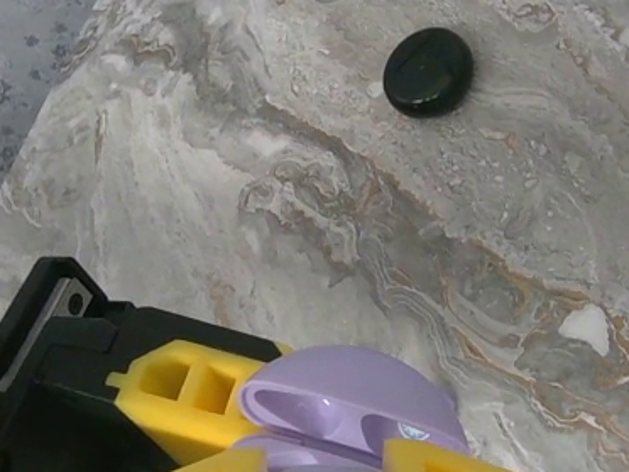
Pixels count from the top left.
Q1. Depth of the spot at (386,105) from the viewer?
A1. Its depth is about 37.2 centimeters.

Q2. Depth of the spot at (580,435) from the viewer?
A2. Its depth is about 26.5 centimeters.

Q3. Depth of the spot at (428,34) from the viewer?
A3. Its depth is about 34.4 centimeters.

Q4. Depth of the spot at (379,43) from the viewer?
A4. Its depth is about 38.8 centimeters.

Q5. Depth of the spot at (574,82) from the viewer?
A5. Its depth is about 30.9 centimeters.

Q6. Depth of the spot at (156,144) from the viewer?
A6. Its depth is about 48.9 centimeters.

